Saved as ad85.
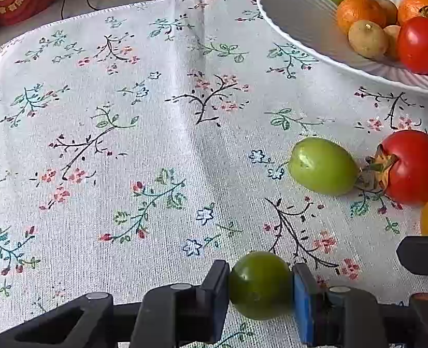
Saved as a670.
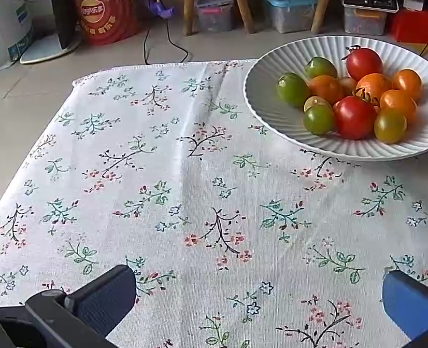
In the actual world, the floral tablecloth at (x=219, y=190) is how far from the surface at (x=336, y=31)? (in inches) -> 42.4 in
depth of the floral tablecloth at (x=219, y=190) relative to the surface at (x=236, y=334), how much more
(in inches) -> 3.5 in
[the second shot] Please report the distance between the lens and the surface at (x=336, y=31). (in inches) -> 46.7 in
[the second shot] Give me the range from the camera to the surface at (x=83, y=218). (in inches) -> 12.4 in
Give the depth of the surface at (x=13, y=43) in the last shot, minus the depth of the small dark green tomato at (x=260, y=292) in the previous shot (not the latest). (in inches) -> 47.3 in
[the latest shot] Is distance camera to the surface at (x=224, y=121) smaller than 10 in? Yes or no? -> no
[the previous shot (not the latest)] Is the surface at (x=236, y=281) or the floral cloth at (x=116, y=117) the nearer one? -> the surface at (x=236, y=281)
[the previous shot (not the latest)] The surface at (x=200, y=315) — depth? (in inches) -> 4.0 in
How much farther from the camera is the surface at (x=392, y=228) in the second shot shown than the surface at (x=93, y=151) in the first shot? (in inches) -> 1.8 in
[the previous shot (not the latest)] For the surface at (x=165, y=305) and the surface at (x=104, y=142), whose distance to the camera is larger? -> the surface at (x=104, y=142)
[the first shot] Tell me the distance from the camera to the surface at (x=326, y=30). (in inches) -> 9.5 in
